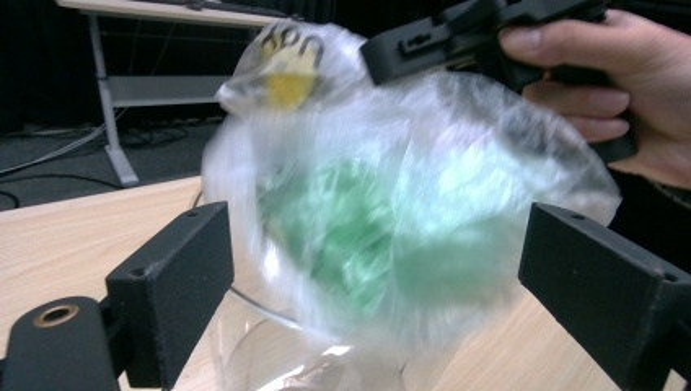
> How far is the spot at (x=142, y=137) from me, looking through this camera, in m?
2.053 m
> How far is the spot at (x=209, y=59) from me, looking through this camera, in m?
2.106 m
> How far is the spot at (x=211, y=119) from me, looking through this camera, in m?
2.460 m
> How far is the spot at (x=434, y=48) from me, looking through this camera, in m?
0.181 m
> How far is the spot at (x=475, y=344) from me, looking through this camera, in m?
0.330 m
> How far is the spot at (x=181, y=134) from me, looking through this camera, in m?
2.174 m
